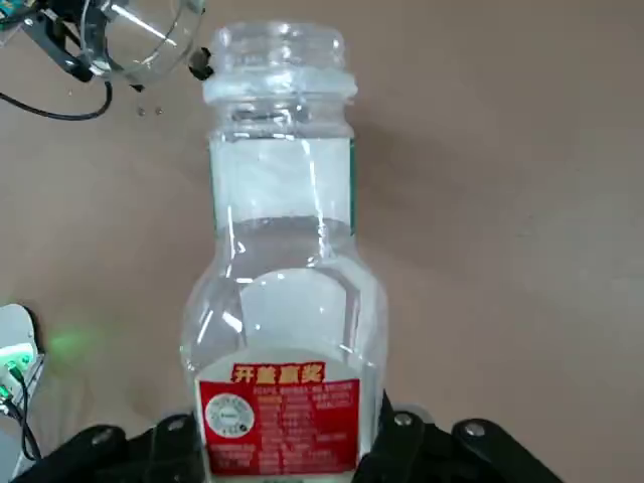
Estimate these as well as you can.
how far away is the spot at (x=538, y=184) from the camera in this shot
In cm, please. 52.1 cm from the camera.
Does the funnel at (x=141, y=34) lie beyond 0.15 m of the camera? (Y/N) Y
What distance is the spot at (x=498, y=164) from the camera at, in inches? Somewhere near 21.3 in.
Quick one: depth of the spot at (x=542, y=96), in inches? The spot at (x=542, y=96) sits about 20.8 in away.
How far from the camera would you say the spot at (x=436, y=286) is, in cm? Somewhere near 55.8 cm.
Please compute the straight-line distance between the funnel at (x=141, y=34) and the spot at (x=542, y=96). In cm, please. My estimate is 49.7 cm.
